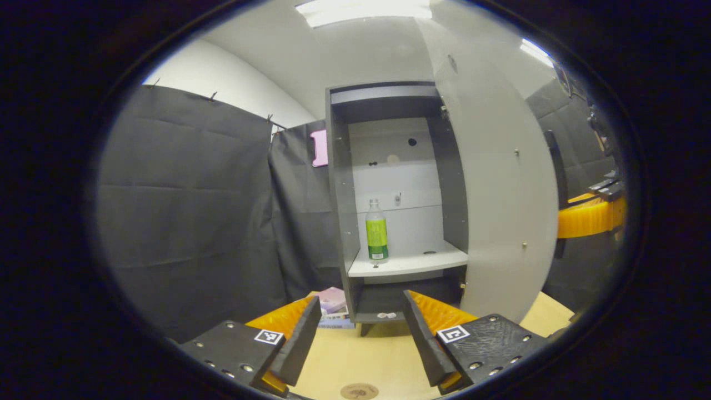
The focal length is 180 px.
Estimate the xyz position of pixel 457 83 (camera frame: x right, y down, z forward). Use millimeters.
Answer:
(272, -355, 305)

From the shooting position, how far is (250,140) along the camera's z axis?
3.531 ft

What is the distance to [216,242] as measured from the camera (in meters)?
0.76

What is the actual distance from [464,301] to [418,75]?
103.12 inches

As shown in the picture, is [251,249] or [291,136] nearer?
[251,249]

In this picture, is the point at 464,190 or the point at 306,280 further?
the point at 306,280

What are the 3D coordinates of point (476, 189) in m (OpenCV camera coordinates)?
(0.308, -0.036, 0.371)

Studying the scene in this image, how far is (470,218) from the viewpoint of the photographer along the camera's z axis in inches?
16.42

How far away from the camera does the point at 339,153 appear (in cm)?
54.8

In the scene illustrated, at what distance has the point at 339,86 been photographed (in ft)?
1.58

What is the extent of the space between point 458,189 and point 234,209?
1.16 meters

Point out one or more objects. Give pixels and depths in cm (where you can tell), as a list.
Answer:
- bottle (376, 232): 53.6 cm
- tabletop (361, 355)
- cabinet door (500, 200): 27.0 cm
- round coaster (359, 391)

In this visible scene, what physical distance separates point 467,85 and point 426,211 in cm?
58.0

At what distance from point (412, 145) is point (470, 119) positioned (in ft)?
1.33

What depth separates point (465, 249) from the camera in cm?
46.1

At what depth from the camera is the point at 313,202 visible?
1.17 m

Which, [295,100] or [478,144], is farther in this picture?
[295,100]

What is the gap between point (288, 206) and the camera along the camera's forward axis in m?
1.18
